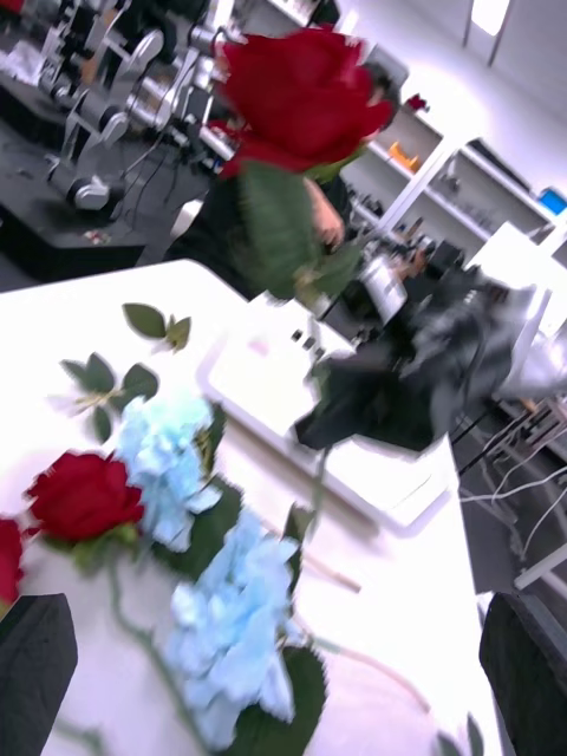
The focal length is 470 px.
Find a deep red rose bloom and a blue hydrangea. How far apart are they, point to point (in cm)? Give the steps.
Deep red rose bloom: pixel (76, 497), depth ≈ 32.9 cm
Blue hydrangea: pixel (225, 644), depth ≈ 30.0 cm
Difference across the image ≈ 14.1 cm
Depth difference = 32.9 − 30.0 = 2.9 cm
Straight-line distance = √(difference across the image² + depth difference²) = √(14.1² + 2.9²) = 14.4 cm
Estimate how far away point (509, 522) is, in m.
2.926
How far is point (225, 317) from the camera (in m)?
0.864
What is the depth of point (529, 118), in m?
4.025
